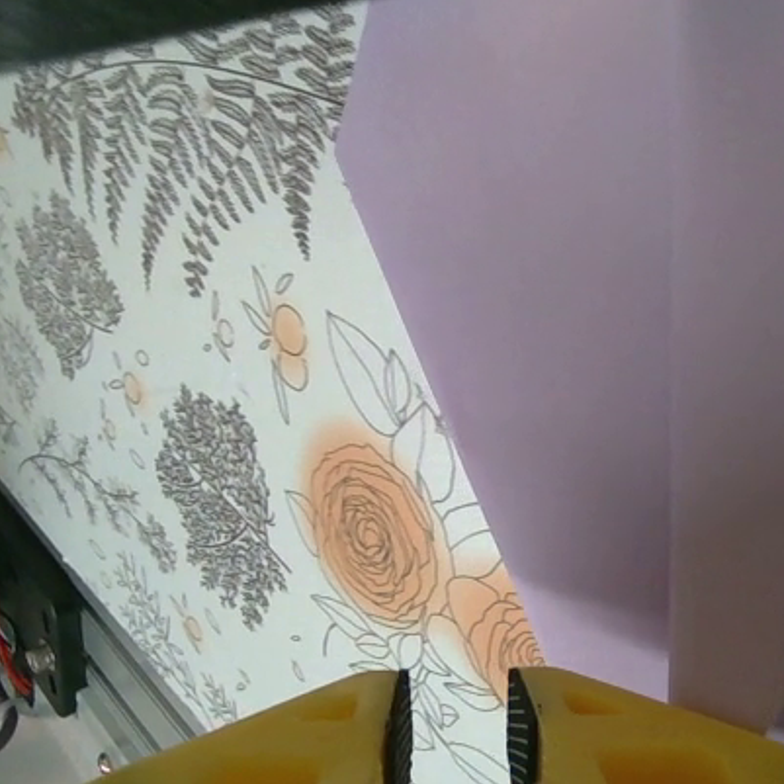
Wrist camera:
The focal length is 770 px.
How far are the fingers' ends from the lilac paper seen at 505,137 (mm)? 75 millimetres.
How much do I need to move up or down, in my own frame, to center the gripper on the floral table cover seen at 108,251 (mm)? 25 millimetres up.
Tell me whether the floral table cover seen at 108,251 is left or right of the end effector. Left.
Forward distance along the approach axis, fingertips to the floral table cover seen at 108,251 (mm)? 131 millimetres.
